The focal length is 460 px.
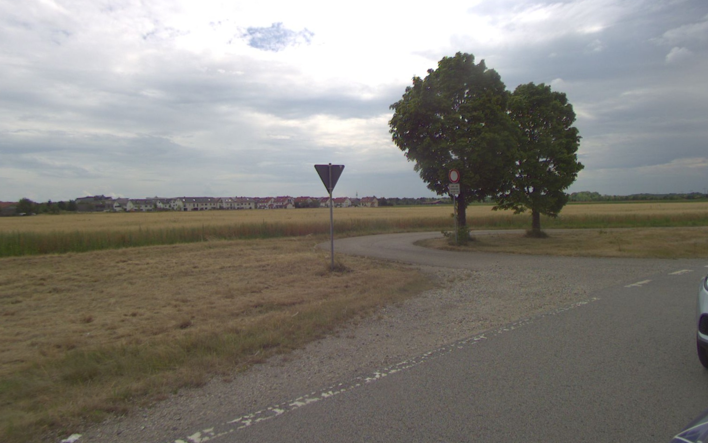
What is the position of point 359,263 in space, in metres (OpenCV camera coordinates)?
(0.14, 1.19, 13.84)

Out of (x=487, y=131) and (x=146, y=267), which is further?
(x=487, y=131)

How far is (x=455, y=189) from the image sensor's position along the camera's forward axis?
788 inches

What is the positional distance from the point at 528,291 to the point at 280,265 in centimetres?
677

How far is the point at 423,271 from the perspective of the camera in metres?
12.5

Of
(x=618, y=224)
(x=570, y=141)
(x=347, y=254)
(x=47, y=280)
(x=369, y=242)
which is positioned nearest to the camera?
(x=47, y=280)

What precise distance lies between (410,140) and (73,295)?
56.6 ft

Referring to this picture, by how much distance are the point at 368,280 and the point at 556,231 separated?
73.3ft

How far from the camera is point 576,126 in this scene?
84.1 ft

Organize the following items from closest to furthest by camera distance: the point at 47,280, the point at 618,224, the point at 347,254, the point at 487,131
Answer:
the point at 47,280 → the point at 347,254 → the point at 487,131 → the point at 618,224

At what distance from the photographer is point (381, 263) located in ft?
45.6

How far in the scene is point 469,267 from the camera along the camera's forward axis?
12.8 m

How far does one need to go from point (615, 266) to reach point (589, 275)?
8.22ft

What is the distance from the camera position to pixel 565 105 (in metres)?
25.7

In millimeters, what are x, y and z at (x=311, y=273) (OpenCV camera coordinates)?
(-1049, 1233, 11469)

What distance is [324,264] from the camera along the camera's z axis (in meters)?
12.0

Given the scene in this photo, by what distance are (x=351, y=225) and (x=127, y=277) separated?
2176 cm

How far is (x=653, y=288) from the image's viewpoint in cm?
911

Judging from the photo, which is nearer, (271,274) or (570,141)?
(271,274)

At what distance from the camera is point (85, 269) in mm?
11610

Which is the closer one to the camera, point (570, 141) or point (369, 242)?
point (369, 242)

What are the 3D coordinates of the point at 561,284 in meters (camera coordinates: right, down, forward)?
(4.18, 1.22, 9.82)

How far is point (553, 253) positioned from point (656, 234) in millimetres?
11579
